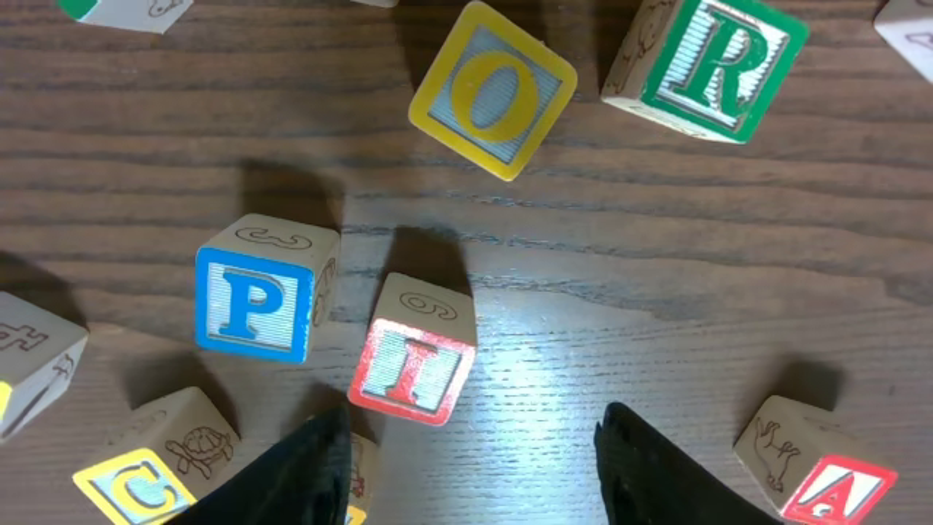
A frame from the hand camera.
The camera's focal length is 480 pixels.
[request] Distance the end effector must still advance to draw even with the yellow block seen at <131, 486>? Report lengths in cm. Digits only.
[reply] 3
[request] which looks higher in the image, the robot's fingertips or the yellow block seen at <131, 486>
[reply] the robot's fingertips
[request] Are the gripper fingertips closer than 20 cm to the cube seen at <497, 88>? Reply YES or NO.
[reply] YES
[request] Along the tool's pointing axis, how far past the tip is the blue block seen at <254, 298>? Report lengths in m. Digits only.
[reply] 0.04
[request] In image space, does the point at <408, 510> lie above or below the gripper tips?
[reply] below
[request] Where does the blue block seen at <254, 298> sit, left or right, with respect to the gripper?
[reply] left
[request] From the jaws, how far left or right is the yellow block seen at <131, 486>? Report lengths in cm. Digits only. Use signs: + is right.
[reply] -10
